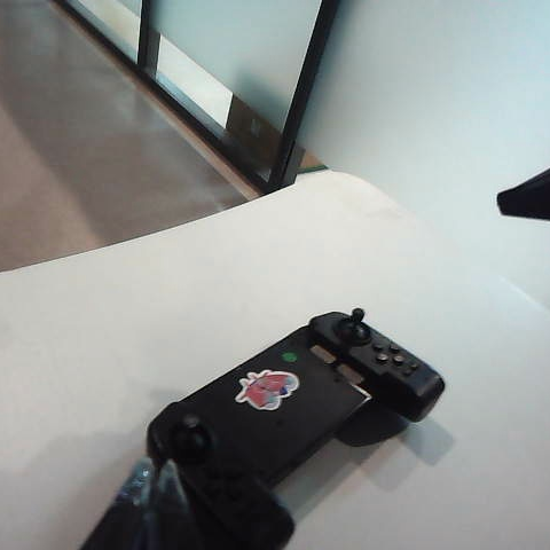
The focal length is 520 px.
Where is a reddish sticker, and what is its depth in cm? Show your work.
Position in the image: (266, 389)
Opposite edges: (241, 390), (295, 390)
Size in pixels = 295 - 241 = 54 px
Physical size ≈ 3.8 cm
Distance = focal length * physical size / size in pixels = 520 * 3.8 / 54 = 36.6 cm
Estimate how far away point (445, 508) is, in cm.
35.6
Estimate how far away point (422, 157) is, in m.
1.397
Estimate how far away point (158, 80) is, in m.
2.548
